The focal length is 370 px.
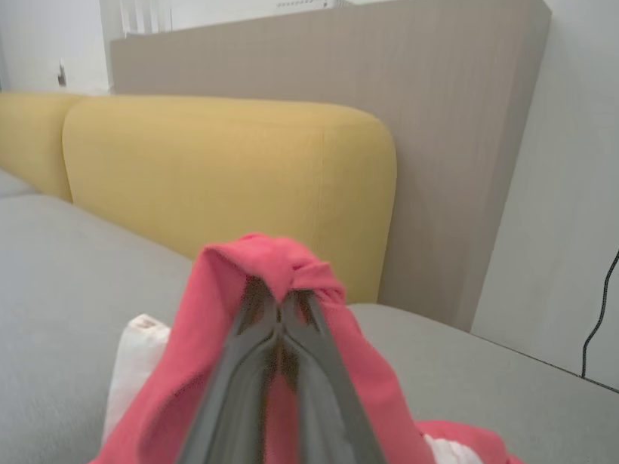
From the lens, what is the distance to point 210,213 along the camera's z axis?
0.803 metres

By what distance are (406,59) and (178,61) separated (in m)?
0.814

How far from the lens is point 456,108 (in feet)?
2.540

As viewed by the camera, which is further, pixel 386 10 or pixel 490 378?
pixel 386 10

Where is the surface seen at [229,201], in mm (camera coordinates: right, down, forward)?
(-166, -63, 759)

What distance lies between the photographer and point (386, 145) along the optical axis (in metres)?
0.775

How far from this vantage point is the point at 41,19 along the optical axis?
70.15 inches

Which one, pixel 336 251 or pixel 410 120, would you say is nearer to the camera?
pixel 336 251

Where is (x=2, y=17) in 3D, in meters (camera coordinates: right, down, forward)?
(-1.906, -1.347, 2.116)

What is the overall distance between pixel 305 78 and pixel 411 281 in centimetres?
58.0

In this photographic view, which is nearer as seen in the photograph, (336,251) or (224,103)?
(336,251)

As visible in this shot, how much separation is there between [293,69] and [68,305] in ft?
2.538

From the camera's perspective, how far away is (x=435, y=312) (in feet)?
2.950

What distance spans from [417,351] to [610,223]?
677mm

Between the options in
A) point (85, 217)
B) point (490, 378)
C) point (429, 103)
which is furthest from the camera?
point (85, 217)

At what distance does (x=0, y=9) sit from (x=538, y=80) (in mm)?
2922

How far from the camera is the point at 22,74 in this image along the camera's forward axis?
2.131 metres

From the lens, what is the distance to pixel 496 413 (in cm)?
42.0

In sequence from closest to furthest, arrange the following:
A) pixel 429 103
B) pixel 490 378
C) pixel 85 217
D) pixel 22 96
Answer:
1. pixel 490 378
2. pixel 429 103
3. pixel 85 217
4. pixel 22 96

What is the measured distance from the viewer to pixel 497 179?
2.665 ft

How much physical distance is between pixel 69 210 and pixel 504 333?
131.7 cm

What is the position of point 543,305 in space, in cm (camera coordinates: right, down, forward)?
(61.4, 19.4, 100.3)

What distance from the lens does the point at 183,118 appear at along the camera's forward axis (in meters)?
0.850
